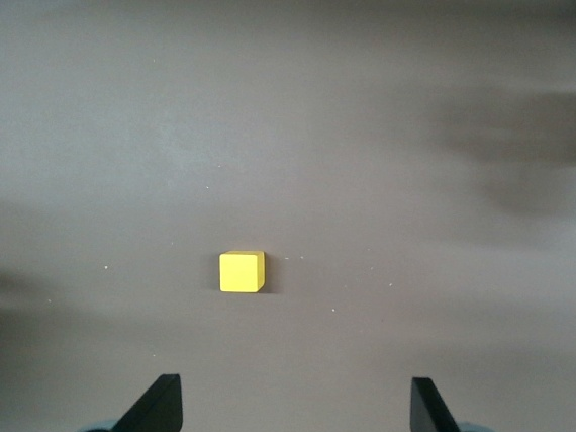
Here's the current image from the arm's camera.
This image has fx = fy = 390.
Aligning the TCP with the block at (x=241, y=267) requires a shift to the left.
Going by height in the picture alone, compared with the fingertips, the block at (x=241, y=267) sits higher.
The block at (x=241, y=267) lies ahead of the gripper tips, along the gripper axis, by 0.349 meters.
